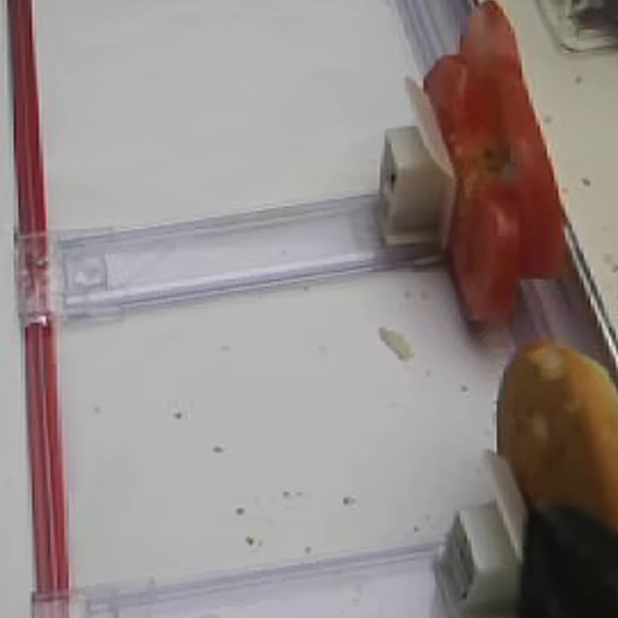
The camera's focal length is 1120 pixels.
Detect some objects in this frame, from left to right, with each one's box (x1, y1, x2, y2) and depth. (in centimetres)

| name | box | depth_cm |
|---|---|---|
| clear plastic strip | [21, 195, 442, 323] | 40.8 |
| red tomato slice | [449, 181, 520, 323] | 35.2 |

